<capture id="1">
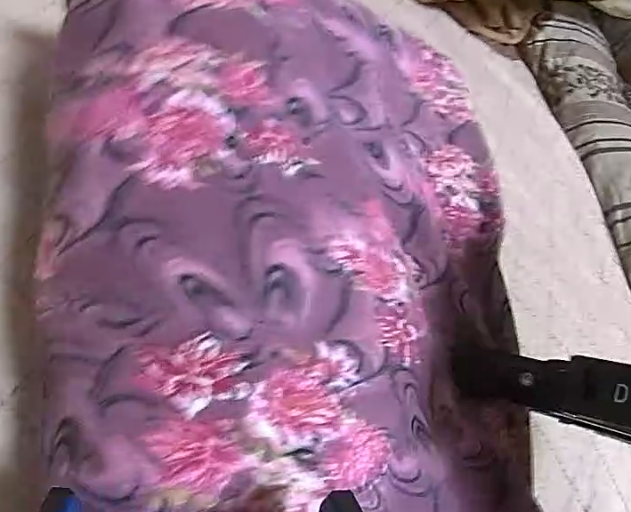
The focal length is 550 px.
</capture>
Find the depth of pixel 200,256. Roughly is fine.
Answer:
Around 0.14 m.
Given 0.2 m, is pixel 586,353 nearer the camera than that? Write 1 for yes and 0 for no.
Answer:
0
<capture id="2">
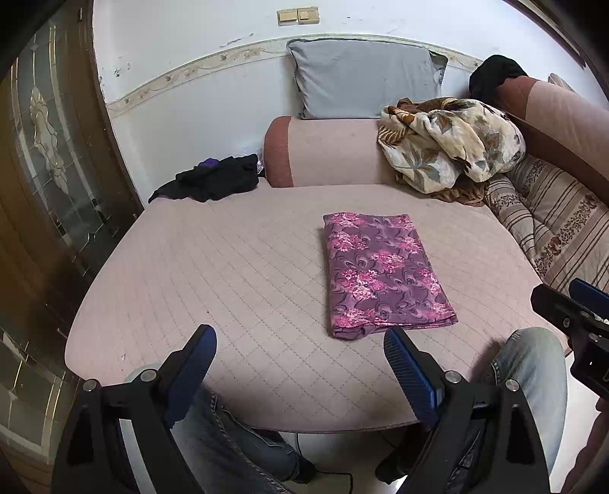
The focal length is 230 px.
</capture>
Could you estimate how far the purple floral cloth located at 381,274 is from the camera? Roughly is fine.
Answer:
Around 0.40 m.
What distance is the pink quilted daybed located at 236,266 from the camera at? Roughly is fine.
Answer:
Around 0.51 m.
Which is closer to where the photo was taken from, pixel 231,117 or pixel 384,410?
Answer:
Pixel 384,410.
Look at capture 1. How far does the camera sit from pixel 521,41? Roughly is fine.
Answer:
Around 0.61 m.
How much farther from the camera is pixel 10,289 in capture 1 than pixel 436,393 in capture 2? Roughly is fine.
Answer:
0.11 m.
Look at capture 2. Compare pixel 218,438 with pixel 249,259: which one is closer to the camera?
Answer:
Pixel 218,438.
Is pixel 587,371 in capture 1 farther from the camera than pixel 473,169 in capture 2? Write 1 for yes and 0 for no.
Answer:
0
